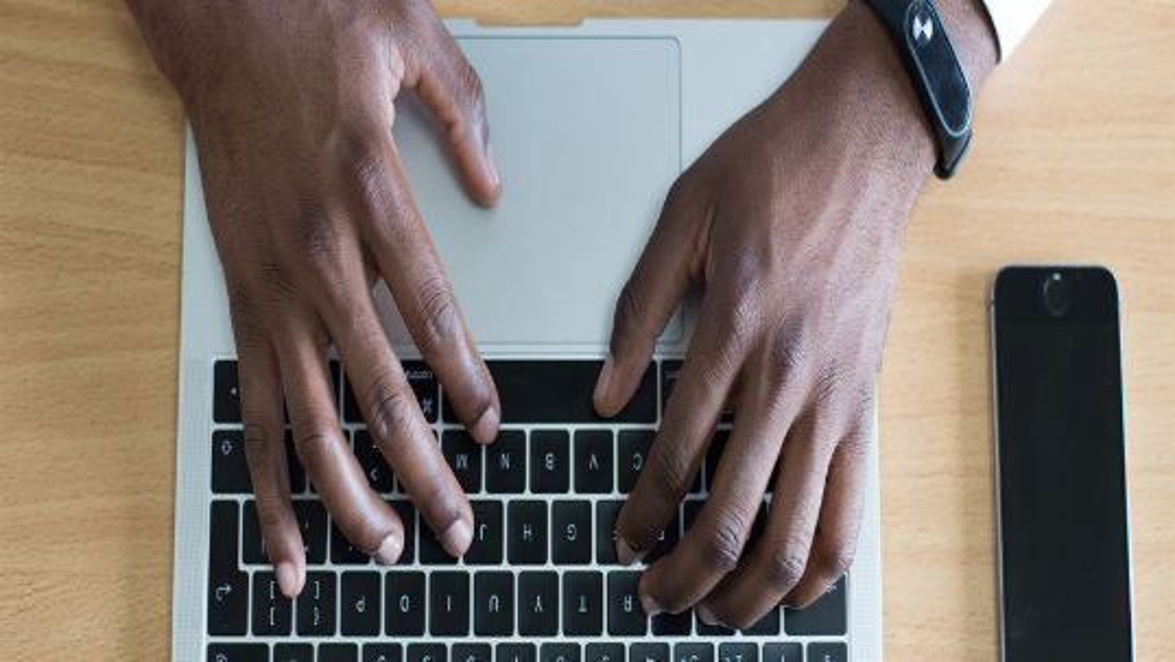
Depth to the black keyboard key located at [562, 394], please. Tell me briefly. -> 32.9in from the camera.
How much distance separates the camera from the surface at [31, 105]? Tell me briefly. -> It's roughly 34.1in from the lens.
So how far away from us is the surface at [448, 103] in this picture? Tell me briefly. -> Somewhere near 33.0in.
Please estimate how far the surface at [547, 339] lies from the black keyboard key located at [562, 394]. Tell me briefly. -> About 1.0in apart.
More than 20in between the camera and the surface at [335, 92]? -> yes
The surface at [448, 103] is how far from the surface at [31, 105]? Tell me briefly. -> My estimate is 7.6in.
